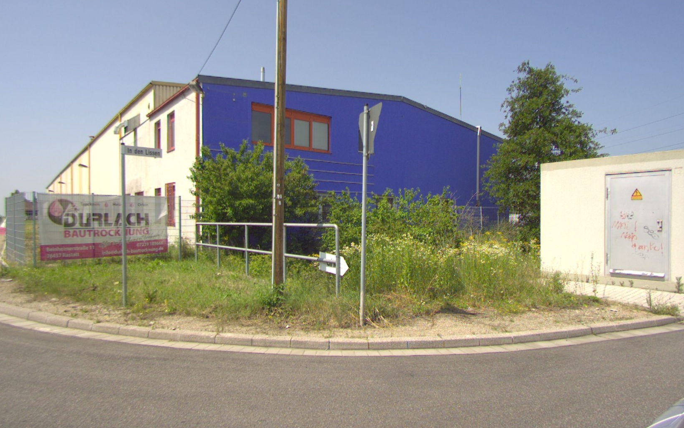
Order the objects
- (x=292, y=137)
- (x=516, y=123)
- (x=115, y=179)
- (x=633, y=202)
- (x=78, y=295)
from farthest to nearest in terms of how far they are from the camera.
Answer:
1. (x=115, y=179)
2. (x=516, y=123)
3. (x=292, y=137)
4. (x=633, y=202)
5. (x=78, y=295)

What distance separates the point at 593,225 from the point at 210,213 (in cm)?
1095

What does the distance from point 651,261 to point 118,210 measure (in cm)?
1364

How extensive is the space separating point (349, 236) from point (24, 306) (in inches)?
344

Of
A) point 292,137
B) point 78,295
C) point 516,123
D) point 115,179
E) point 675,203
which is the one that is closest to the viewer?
point 78,295

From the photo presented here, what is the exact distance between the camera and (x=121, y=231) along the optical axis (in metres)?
12.1

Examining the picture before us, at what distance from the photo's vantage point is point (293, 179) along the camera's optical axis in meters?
14.7

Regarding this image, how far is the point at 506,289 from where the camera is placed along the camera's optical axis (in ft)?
26.1

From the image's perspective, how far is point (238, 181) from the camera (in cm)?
1349

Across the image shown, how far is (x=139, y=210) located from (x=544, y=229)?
11.5 metres

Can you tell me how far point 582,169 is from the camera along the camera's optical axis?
10.3 meters

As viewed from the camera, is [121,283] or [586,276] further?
[586,276]

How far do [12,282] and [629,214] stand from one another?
1410cm

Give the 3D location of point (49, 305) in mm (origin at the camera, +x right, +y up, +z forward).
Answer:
(-5004, -1500, 6857)

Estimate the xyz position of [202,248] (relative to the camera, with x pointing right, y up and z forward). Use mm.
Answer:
(-4533, -1060, 13263)

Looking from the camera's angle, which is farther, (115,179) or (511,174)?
(115,179)

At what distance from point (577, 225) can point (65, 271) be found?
12.6 meters

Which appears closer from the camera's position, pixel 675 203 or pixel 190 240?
pixel 675 203

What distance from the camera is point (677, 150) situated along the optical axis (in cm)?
896

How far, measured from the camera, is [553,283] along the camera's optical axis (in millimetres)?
8495

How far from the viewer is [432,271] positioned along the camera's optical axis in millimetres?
8330

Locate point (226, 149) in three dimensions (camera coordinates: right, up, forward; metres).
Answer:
(-4.12, 2.19, 14.62)

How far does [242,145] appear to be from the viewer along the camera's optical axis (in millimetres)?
14659
